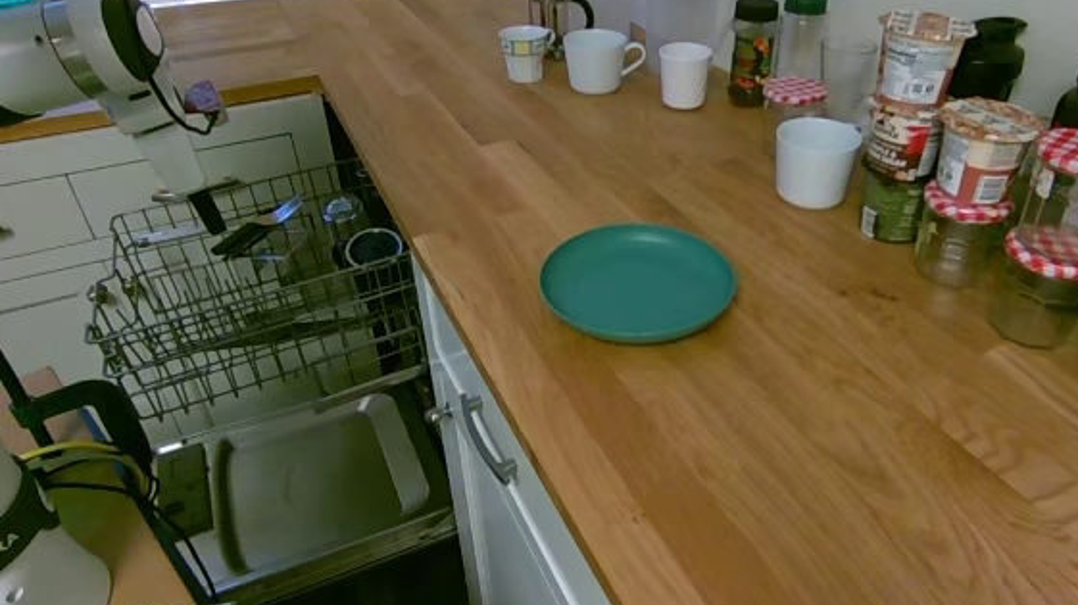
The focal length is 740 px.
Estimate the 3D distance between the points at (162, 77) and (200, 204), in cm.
17.2
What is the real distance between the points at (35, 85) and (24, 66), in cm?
1.9
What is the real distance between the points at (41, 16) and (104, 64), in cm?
6.3
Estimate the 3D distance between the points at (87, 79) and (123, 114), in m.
0.079
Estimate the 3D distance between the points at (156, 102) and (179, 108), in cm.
2.2
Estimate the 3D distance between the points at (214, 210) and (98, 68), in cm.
26.8
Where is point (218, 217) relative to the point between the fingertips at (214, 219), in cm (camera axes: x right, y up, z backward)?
1.0, 0.2, 1.0
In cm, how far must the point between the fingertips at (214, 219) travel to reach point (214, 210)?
2.5
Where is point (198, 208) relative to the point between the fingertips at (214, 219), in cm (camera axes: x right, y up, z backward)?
-0.2, 1.3, 3.2
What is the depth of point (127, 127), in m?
0.776
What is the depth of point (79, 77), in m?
0.696
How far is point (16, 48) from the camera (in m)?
0.669
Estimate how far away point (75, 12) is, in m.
0.683
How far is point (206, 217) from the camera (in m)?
0.935
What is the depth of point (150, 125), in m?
0.786
